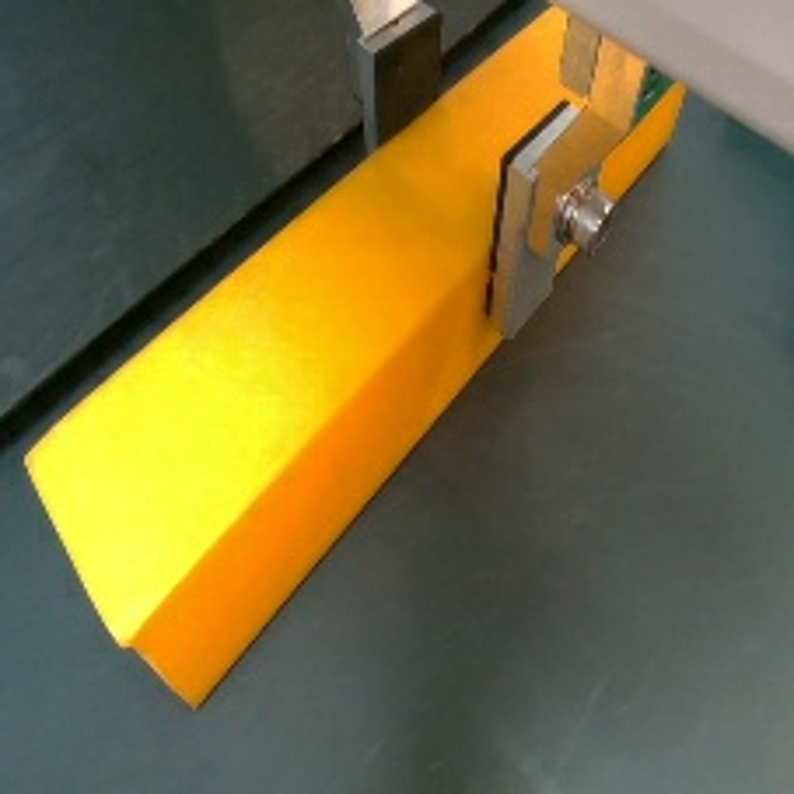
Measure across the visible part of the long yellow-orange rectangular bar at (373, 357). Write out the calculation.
Real size ~ 5.3 cm
Opposite edges: (253, 258), (439, 412)
Size in the image = sqrt((439 - 253)**2 + (412 - 258)**2) = 241 px
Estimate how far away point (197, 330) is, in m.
0.109
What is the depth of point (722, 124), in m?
0.205
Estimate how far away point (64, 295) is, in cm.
14.8
